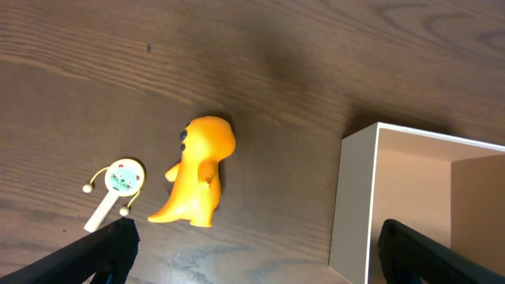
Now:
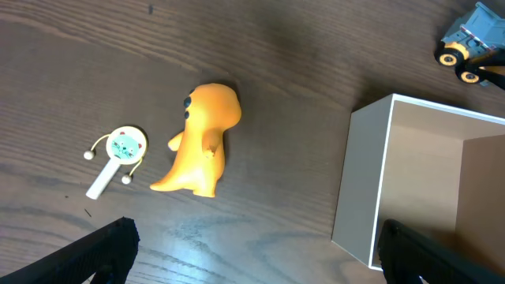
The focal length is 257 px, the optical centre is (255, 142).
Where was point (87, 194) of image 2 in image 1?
[85, 227]
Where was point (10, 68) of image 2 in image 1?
[15, 106]
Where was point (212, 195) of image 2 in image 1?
[209, 225]
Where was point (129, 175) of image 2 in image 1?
[126, 207]
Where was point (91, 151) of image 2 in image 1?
[89, 184]
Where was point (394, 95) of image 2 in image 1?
[378, 124]
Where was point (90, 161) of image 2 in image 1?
[88, 194]
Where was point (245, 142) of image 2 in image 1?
[240, 171]
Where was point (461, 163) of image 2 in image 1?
[451, 184]
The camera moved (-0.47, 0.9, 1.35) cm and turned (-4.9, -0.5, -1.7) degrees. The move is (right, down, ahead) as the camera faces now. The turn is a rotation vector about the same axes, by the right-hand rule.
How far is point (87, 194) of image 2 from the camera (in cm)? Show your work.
Match in image 1: (85, 227)
Lens distortion: small
With the camera's turn undone = (85, 227) rotated by (4.9, 0.5, 1.7) degrees = (90, 198)
Disparity in y = 198 - 194 = 4 px, too small to triangulate
Estimated depth ≈ 32.3 cm
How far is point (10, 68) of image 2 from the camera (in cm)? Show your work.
Match in image 1: (15, 106)
Lens distortion: small
With the camera's turn undone = (15, 106) rotated by (4.9, 0.5, 1.7) degrees = (17, 76)
Disparity in y = 76 - 68 = 8 px, too small to triangulate
Estimated depth ≈ 33.9 cm
